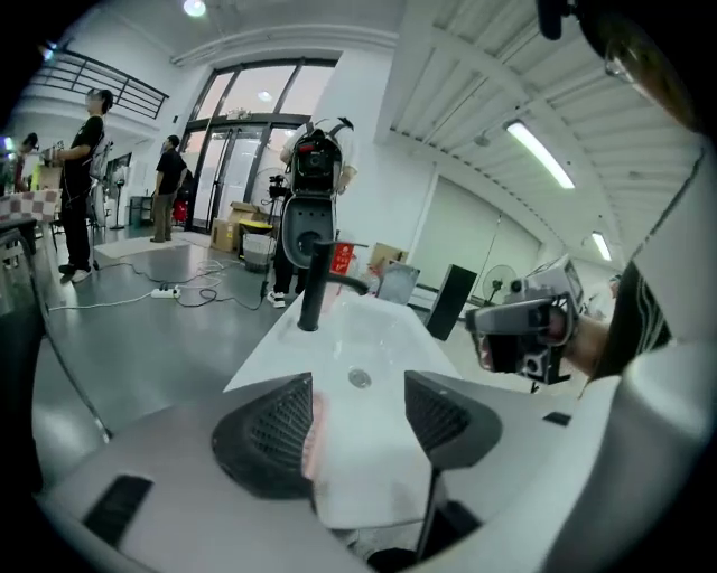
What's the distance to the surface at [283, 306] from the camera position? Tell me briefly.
The surface at [283, 306] sits 1.36 metres from the camera.
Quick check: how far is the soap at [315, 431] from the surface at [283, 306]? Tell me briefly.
Straight-line distance, the soap at [315, 431] to the surface at [283, 306]: 1.34 metres.
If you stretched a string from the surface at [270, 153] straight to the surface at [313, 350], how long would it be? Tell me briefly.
The distance from the surface at [270, 153] to the surface at [313, 350] is 4.02 metres.
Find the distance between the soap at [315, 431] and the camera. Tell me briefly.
In camera coordinates, the soap at [315, 431] has a depth of 0.16 metres.
